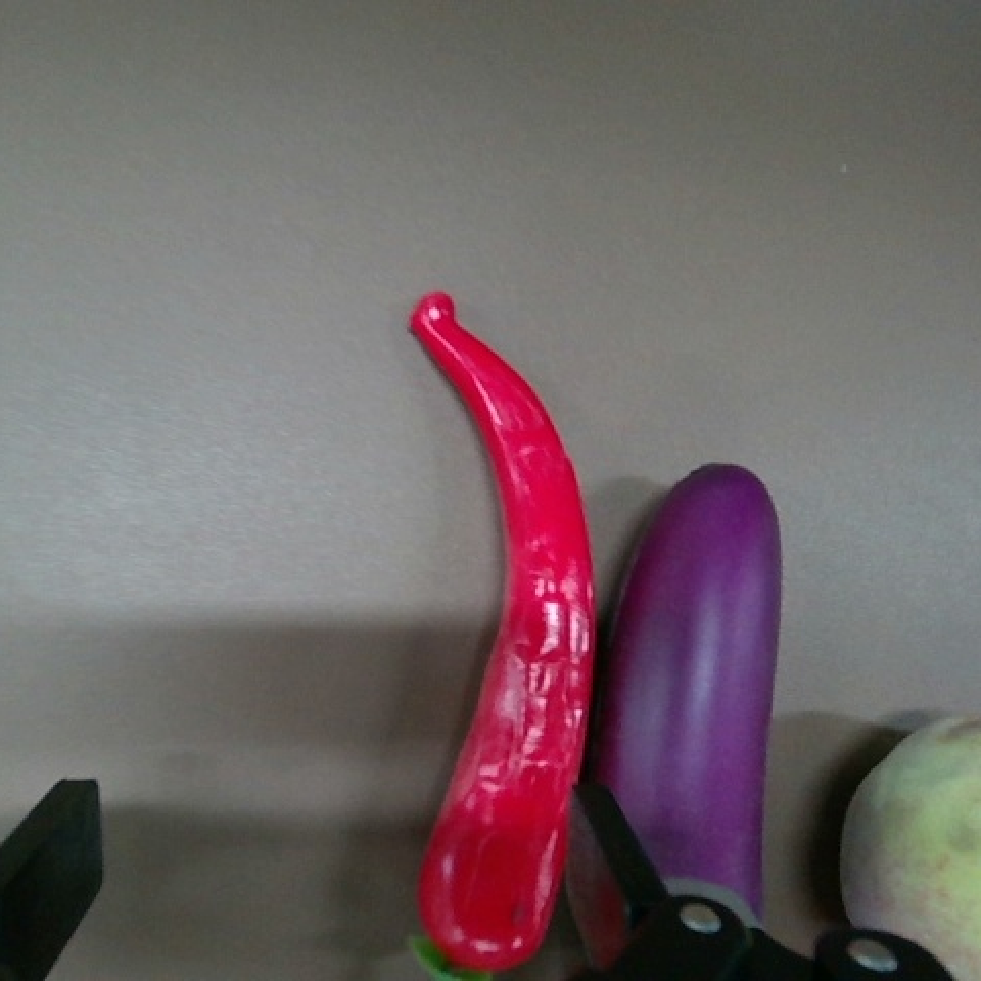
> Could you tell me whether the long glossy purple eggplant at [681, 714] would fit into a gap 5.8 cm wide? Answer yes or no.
Yes.
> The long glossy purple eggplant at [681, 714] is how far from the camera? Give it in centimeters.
18.3 cm.
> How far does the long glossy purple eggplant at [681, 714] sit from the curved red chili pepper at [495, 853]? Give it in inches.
2.1 in.
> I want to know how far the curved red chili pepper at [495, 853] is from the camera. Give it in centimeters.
17.9 cm.
